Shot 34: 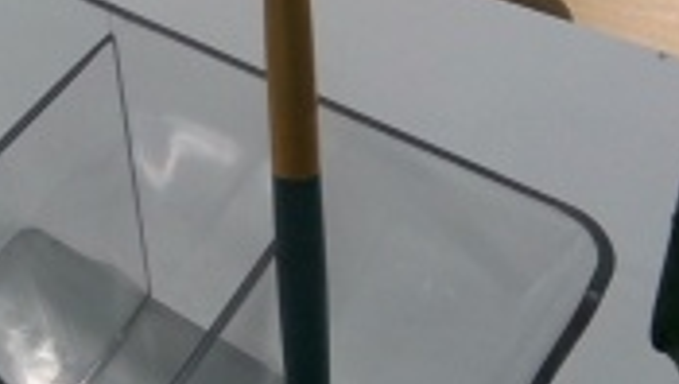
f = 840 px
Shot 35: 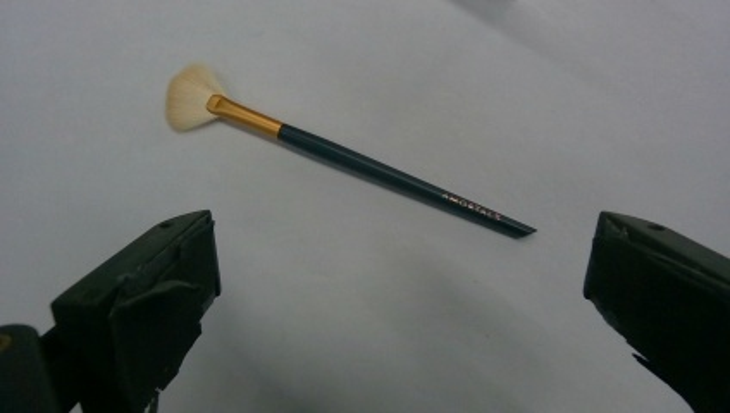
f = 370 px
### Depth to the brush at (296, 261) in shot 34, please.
around 5.2 inches

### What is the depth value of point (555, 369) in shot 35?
around 5.3 inches

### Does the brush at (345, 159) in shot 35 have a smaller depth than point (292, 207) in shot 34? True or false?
false

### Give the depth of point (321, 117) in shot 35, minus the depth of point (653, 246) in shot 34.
-3.2 inches

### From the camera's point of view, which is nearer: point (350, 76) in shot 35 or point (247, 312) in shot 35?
point (247, 312) in shot 35

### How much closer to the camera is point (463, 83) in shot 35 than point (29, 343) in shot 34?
1.0 inches

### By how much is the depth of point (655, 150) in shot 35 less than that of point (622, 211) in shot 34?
3.7 inches

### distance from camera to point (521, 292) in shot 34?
around 5.4 inches

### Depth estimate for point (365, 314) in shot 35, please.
around 5.5 inches

